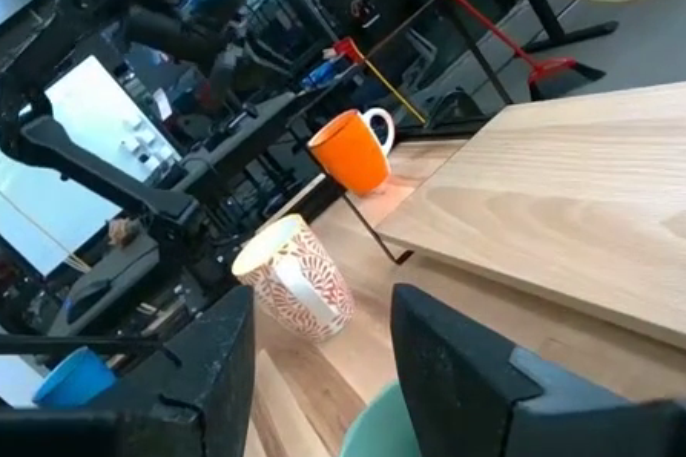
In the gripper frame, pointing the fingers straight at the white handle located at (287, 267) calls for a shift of 0.8 cm left and 13.7 cm down.
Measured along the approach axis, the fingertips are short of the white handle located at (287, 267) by 30.3 cm.
